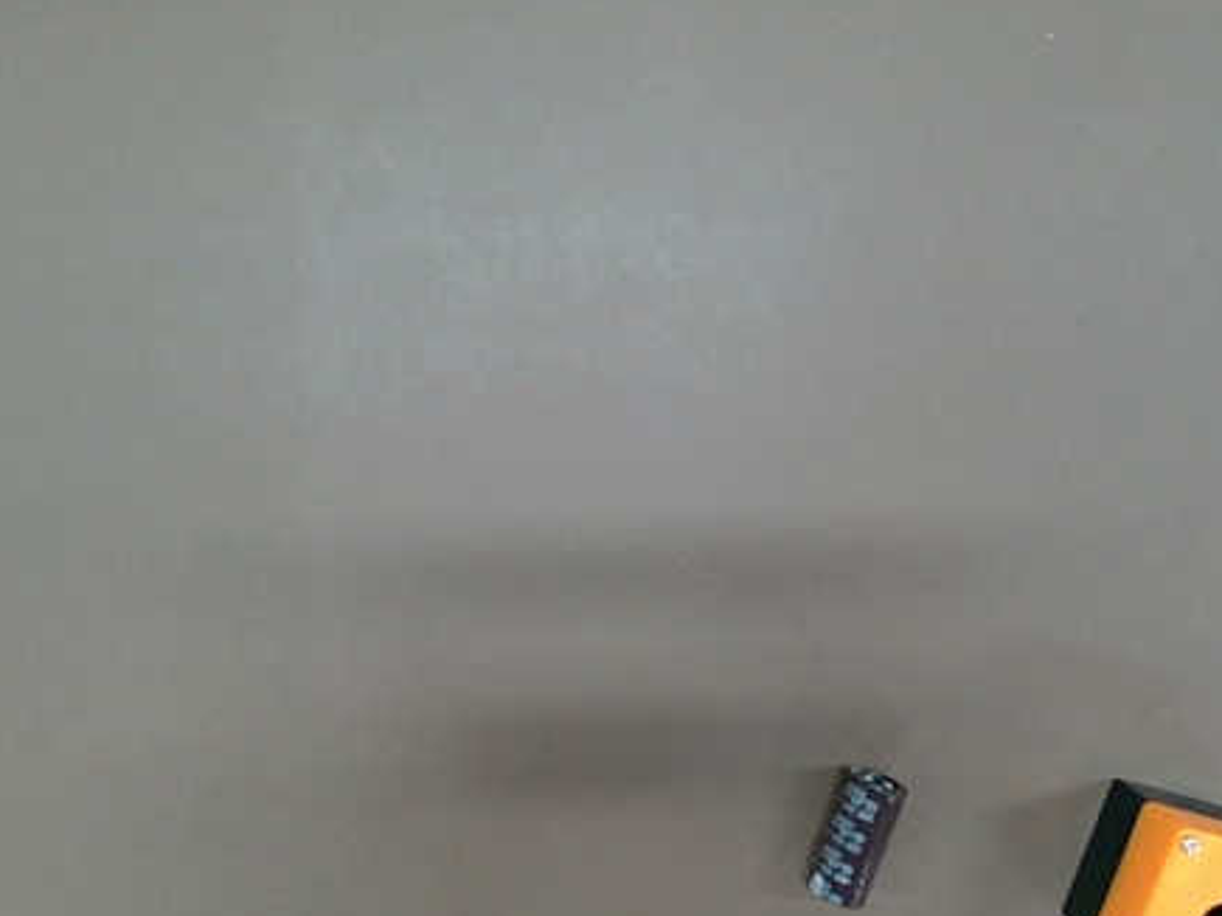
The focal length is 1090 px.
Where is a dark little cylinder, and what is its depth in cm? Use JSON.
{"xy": [849, 835], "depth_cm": 50.5}
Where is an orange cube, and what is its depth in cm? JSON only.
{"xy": [1206, 894], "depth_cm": 47.5}
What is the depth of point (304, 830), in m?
0.528
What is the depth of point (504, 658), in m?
0.512
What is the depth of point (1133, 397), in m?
0.492
